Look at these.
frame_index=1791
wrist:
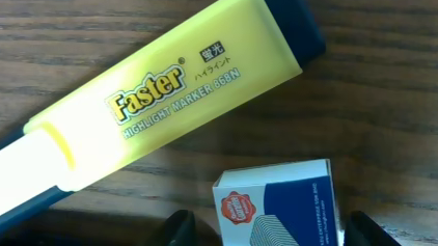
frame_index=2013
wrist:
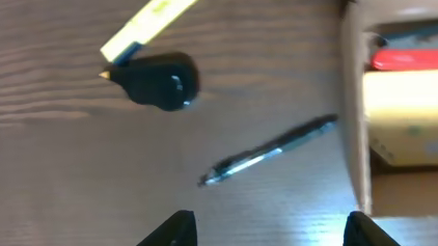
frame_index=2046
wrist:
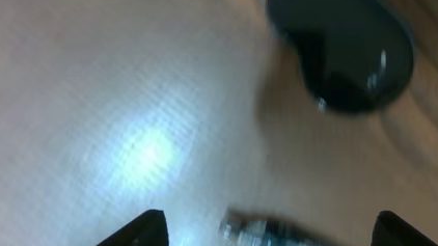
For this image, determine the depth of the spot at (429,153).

Around 0.145 metres.

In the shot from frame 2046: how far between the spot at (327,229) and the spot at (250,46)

Around 0.095 metres.

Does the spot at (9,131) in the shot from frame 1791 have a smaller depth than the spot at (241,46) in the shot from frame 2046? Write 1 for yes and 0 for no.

1

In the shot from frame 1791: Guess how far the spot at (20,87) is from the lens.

Around 0.114 metres.

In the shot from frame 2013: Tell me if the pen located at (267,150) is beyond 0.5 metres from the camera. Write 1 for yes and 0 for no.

0

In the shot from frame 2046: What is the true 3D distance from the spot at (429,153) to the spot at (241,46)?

Around 0.100 metres.

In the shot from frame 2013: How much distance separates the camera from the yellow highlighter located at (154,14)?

Around 0.312 metres.

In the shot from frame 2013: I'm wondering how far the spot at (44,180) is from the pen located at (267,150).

Around 0.240 metres.

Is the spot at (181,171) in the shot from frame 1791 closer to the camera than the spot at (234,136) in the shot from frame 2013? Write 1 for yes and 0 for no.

1

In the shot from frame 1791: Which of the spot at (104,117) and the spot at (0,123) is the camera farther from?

The spot at (0,123).

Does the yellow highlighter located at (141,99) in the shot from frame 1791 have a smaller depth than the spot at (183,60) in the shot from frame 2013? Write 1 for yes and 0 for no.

1

